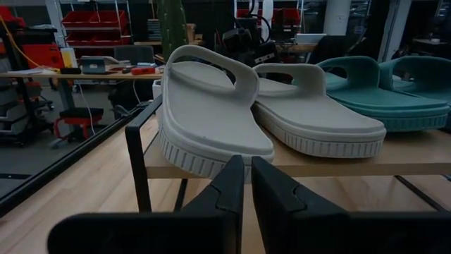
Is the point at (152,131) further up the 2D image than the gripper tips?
yes
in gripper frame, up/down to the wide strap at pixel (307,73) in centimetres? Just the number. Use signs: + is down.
-2.2
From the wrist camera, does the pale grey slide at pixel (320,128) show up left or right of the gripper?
right
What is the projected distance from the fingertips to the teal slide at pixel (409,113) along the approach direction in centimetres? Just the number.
14.0
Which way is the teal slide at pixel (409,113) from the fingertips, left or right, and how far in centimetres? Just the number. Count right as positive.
+18.7
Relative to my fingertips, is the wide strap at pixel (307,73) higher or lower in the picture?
higher
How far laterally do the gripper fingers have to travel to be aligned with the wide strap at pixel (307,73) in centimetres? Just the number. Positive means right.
+9.3
